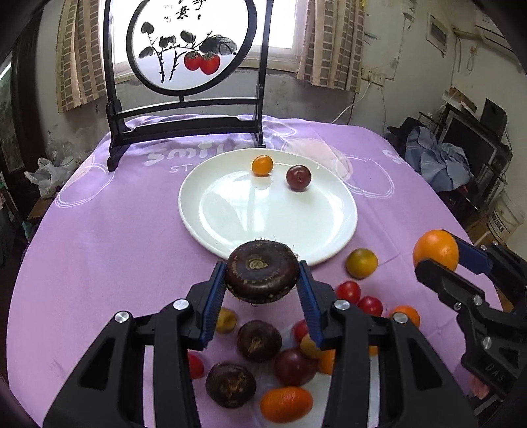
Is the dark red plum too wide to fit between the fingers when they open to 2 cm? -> Yes.
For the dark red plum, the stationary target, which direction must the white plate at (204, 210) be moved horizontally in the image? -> Right.
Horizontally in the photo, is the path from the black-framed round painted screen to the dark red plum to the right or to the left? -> Right.
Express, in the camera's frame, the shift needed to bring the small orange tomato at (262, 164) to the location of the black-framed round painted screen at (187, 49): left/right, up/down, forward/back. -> Left: 14.4 cm, up: 23.7 cm, back: 6.3 cm.
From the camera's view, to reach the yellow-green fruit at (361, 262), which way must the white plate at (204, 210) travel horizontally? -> Right.
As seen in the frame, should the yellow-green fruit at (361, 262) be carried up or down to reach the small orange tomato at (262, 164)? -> Up.
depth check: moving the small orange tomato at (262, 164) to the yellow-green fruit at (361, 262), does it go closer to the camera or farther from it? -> Closer.
